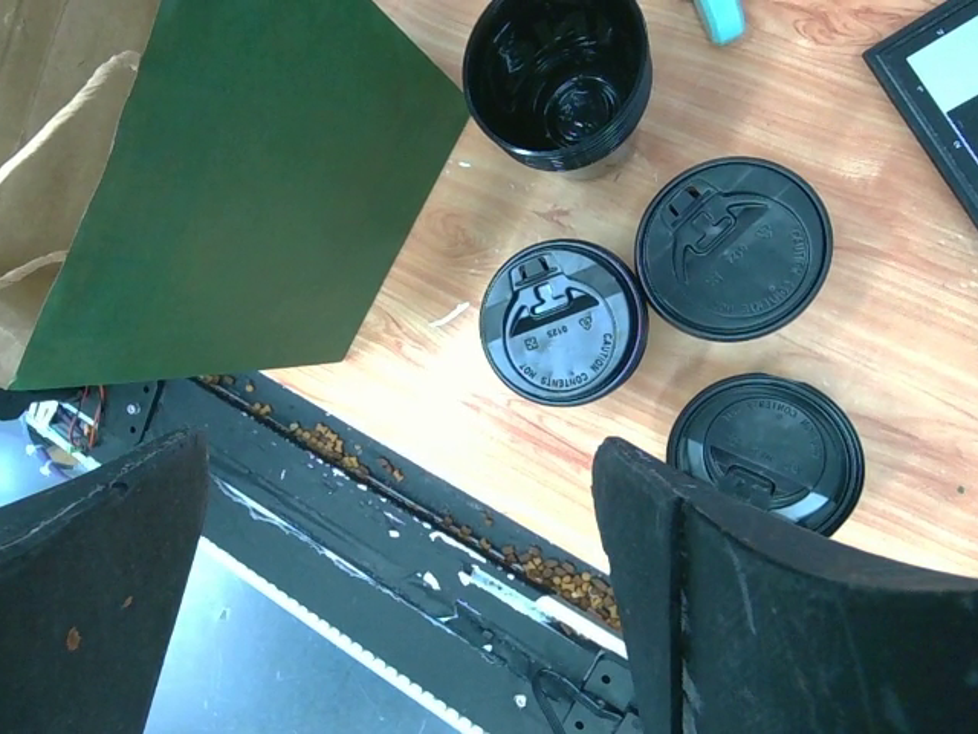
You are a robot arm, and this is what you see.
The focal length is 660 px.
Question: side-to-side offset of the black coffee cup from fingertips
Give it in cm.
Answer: right: 8.1 cm

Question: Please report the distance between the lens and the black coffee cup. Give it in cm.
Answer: 37.1 cm

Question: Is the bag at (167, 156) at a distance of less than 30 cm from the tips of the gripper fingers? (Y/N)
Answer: Y

